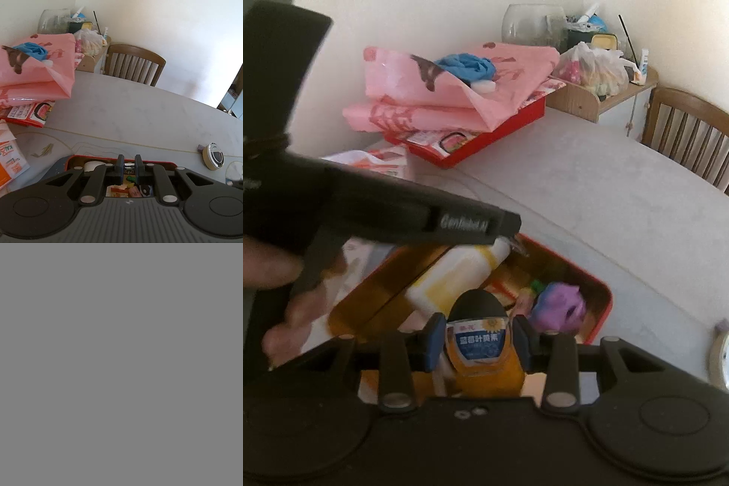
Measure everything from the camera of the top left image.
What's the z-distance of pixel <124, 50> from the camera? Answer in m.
approximately 0.951 m
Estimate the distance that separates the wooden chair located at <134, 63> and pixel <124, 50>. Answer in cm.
approximately 14.2 cm
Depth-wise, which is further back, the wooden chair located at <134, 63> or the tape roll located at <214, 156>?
the wooden chair
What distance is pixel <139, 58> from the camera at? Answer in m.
approximately 1.018 m
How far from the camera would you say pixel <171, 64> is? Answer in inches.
approximately 42.5 in
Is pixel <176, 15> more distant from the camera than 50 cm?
yes
